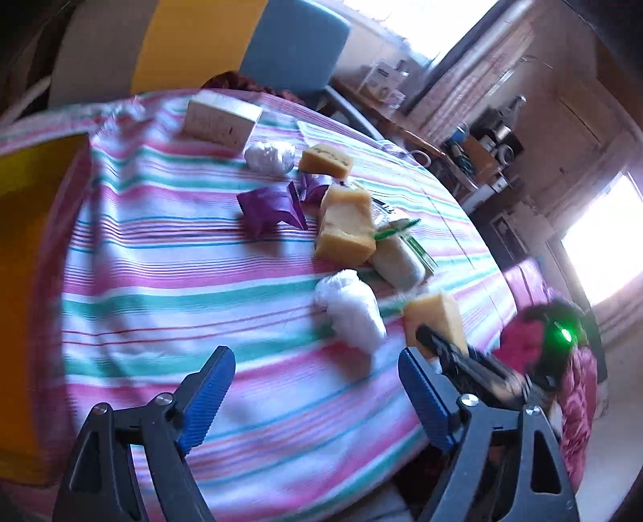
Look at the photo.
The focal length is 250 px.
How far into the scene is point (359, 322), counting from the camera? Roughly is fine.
20 cm
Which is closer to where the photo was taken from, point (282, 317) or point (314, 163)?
point (282, 317)
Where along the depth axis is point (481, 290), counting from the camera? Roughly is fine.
44 cm
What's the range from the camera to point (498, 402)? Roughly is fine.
12 cm
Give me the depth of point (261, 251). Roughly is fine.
22 cm
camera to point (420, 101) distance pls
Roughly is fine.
119 cm
